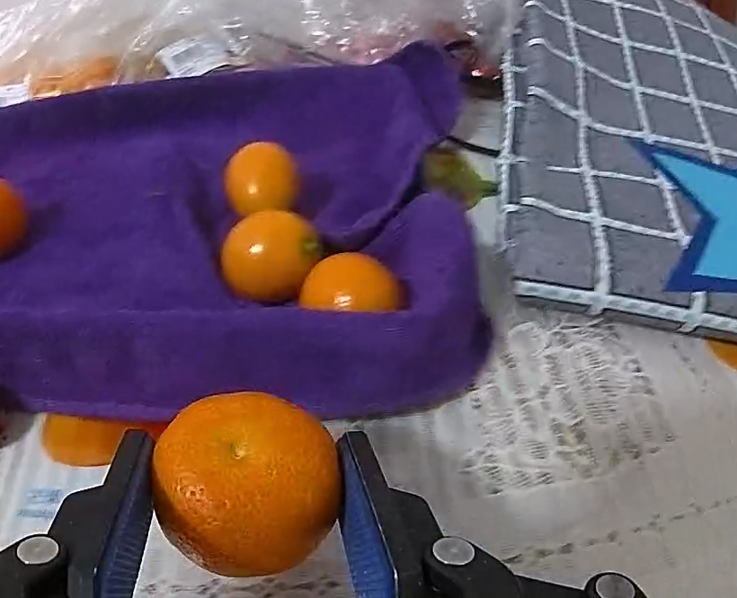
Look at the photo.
Quick one: the point at (679,563) nearer the lens than the point at (344,197)? Answer: yes
If I'm looking through this camera, how far away is the point at (529,518)? Answer: Maybe 14.1 centimetres.
What distance is the point at (228,247) from the camera at? Answer: Around 18.9 centimetres.
From this vantage point, how far off is the point at (22,11)? Answer: I'd say 34.8 centimetres.
At what distance from the camera does the point at (644,496) appear? Answer: Roughly 14.3 centimetres.
Estimate the camera's range to the point at (435,182). Answer: The depth is 26.9 centimetres.
If you stretched a string from the point at (22,11) straight to the point at (529,518), how long would it be? Answer: About 48.8 centimetres.
